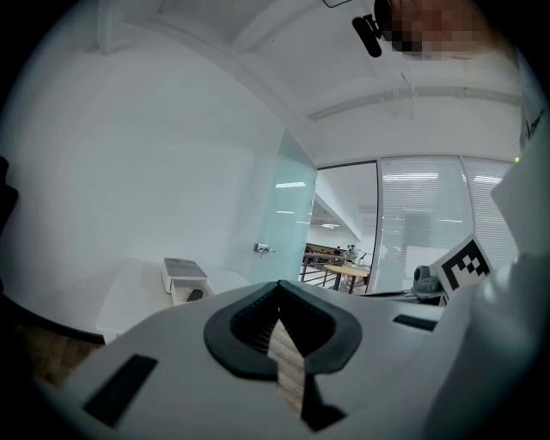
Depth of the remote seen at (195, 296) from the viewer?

0.45 m.

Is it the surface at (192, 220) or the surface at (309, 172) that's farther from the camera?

The surface at (309, 172).

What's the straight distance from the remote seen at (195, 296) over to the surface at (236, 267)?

0.66 m.

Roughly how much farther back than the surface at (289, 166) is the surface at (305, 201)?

0.27 m.

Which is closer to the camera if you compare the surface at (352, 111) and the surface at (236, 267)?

The surface at (236, 267).

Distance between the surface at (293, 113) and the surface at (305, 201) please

1.55 m.

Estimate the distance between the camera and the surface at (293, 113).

1.81 m.

